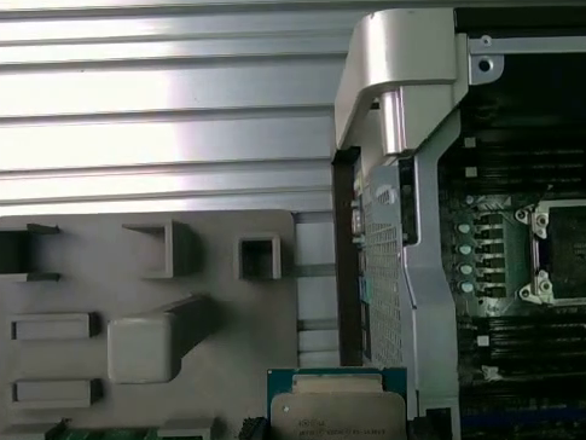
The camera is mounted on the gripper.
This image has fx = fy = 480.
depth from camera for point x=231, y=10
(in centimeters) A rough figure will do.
37 cm.
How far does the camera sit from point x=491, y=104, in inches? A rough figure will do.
11 in.
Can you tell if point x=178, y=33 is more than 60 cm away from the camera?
No.
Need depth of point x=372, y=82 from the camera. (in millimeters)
195 mm.
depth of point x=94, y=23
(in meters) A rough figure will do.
0.37 m.
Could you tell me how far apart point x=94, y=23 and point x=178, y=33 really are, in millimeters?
63 mm.
